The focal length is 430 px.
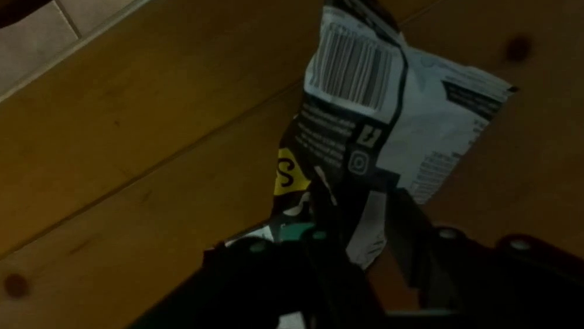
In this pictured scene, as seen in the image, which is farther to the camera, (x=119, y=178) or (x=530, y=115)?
(x=119, y=178)

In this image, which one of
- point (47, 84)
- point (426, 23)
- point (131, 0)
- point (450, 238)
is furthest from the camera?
point (131, 0)

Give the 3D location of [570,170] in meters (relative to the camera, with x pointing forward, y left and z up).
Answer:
(0.243, -0.155, -0.003)

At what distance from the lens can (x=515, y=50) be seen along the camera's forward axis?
230mm

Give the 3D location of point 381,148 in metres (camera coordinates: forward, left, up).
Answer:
(0.178, -0.037, 0.007)

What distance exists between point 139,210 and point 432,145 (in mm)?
180

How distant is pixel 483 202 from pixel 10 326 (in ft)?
1.062

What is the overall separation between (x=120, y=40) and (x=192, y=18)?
4.4cm

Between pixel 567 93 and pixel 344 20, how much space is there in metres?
0.145

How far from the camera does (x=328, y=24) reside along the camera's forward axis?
0.547 ft

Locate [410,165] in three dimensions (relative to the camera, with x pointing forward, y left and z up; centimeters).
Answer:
(18.6, -5.1, 0.0)

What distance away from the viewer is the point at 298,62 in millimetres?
239

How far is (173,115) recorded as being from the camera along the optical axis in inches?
9.90

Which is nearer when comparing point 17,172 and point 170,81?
point 170,81

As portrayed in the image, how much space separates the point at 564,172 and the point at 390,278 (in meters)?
0.115

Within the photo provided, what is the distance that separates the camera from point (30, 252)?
0.922ft

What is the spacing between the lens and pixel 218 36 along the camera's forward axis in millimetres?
238

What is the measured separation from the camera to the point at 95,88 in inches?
9.87

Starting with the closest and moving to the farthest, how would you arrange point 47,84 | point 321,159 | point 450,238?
point 450,238 → point 321,159 → point 47,84

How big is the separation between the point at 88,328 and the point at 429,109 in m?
0.263

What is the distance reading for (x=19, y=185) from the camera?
27.0cm

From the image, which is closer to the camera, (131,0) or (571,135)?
(571,135)

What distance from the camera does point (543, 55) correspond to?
0.752 feet
